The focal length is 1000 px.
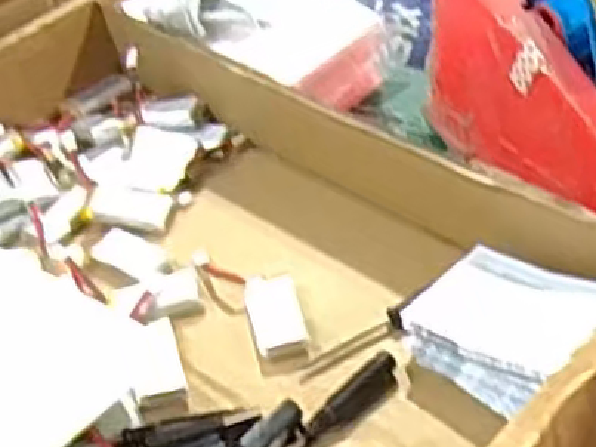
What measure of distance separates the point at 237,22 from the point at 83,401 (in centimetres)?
22.9

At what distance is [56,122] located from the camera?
0.56 metres

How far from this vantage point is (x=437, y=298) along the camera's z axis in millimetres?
397

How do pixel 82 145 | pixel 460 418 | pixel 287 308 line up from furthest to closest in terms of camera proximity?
1. pixel 82 145
2. pixel 287 308
3. pixel 460 418

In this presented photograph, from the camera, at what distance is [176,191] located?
497mm

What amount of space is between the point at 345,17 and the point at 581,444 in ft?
0.93

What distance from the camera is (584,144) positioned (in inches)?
15.57

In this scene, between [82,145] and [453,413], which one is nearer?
[453,413]

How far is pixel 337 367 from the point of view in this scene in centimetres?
40.5

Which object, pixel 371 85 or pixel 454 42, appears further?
pixel 371 85

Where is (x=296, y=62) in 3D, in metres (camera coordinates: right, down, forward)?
(-0.001, -0.083, 0.517)

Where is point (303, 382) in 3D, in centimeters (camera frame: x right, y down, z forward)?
(0.2, 6.3, 40.1)

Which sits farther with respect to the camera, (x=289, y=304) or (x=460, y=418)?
(x=289, y=304)

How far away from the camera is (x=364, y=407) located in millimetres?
392

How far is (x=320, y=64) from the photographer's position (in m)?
0.52

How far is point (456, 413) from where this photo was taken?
1.242ft

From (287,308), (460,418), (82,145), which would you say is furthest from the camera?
(82,145)

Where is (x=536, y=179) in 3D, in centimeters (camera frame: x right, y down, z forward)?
(10.4, -1.9, 43.3)

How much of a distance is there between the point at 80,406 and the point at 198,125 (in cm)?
19.2

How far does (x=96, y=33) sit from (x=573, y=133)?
29.3 centimetres

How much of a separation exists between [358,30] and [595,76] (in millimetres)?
161

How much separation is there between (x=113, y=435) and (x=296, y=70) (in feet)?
0.71

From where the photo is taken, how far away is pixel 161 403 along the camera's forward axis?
1.315ft
